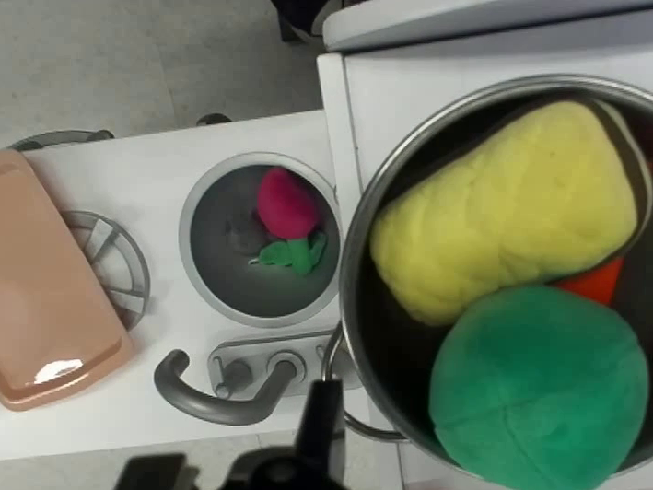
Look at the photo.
[request] Were the photo printed and hung upside down on a wall, which of the green ball or the yellow plush would be seen nearer the floor?
[reply] the yellow plush
[request] Suppose the left side of the image were blacked out. Would the green ball be hidden?
[reply] no
[request] If the photo were rotated 90 degrees clockwise, which would be further left: the green ball or the yellow plush?
[reply] the green ball
[request] If the yellow plush were pushed a little toward the left edge of the frame, would it get farther from the centre?
[reply] no
[request] If the robot kept only the right half of the image, would the yellow plush still be visible?
[reply] yes
